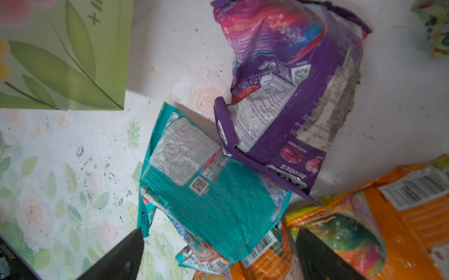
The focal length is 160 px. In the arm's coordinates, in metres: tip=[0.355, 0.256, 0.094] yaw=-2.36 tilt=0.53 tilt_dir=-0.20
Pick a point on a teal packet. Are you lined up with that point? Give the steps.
Teal packet: at (223, 205)
Where the gripper would land: (228, 219)
Error right in the picture ≈ -0.004 m
Error up in the picture ≈ 0.008 m
Picture right, in the arm's axes = (cos(yaw), sin(yaw)) = (cos(-2.36), sin(-2.36)) = (-0.710, -0.704)
Picture up, in the arm's axes = (-sin(yaw), cos(yaw)) = (0.704, -0.710)
Move = error right * picture right + error up * picture up = -0.004 * (-0.710, -0.704) + 0.008 * (0.704, -0.710) = (0.008, -0.003) m
Target = tip + move = (0.355, 0.256) + (0.008, -0.003) = (0.363, 0.253) m
Length of the move = sqrt(0.008^2 + (-0.003)^2) = 0.009 m
Lined up (within 0.02 m)? 0.009 < 0.02, so yes
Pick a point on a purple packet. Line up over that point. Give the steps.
Purple packet: at (295, 43)
Where the gripper would land: (228, 219)
Error right in the picture ≈ 0.043 m
Error up in the picture ≈ 0.109 m
Picture right, in the arm's axes = (cos(yaw), sin(yaw)) = (cos(-2.36), sin(-2.36)) = (-0.710, -0.704)
Picture up, in the arm's axes = (-sin(yaw), cos(yaw)) = (0.704, -0.710)
Move = error right * picture right + error up * picture up = 0.043 * (-0.710, -0.704) + 0.109 * (0.704, -0.710) = (0.046, -0.108) m
Target = tip + move = (0.355, 0.256) + (0.046, -0.108) = (0.401, 0.148) m
Length of the move = sqrt(0.046^2 + (-0.108)^2) = 0.117 m
Lined up to begin with (within 0.02 m)? 0.117 >= 0.02, so no
